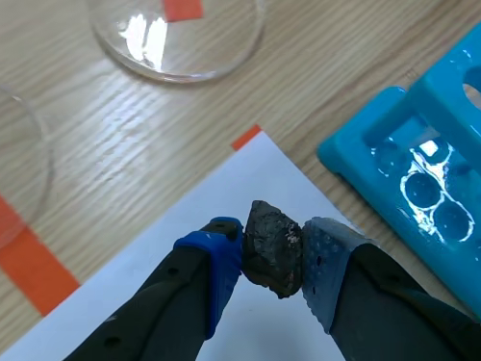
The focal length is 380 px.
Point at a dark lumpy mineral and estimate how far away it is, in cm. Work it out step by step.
Pixel: (274, 237)
Opposite edges: (271, 289), (274, 207)
Apparent span = sqrt((274 - 271)^2 + (289 - 207)^2) = 82 px
True span: about 3.2 cm
Depth = focal length * true span / apparent span = 380 * 3.2 / 82 = 14.8 cm
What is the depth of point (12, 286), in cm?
16.1
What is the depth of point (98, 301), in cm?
16.5
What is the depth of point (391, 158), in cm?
18.5
